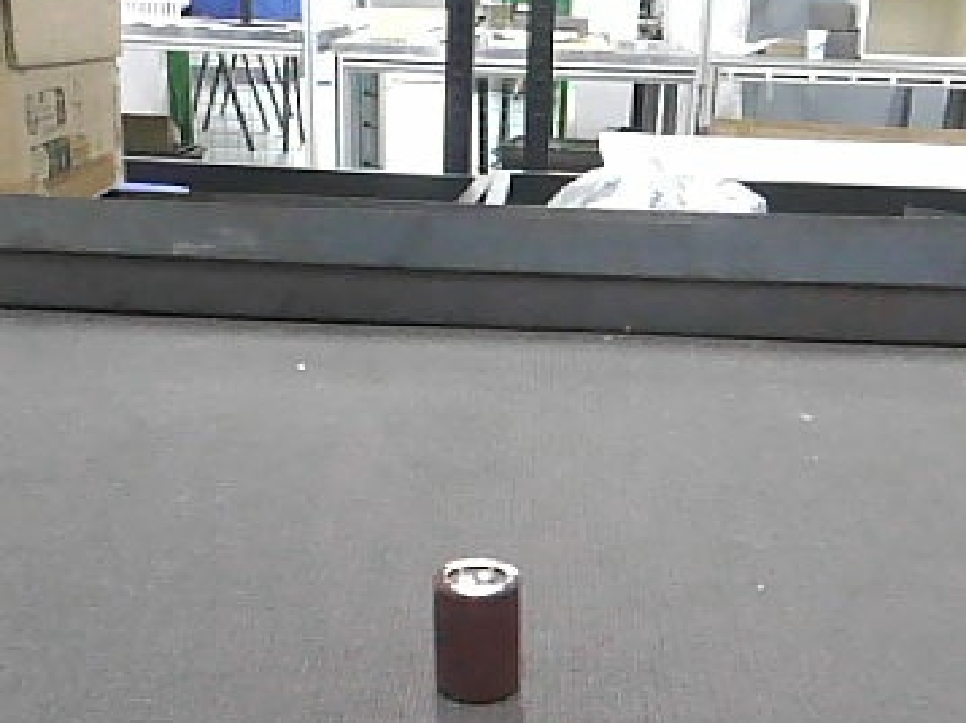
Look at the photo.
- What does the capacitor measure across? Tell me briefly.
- 28 millimeters wide.
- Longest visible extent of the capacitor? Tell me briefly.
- Somewhere around 50 millimeters.
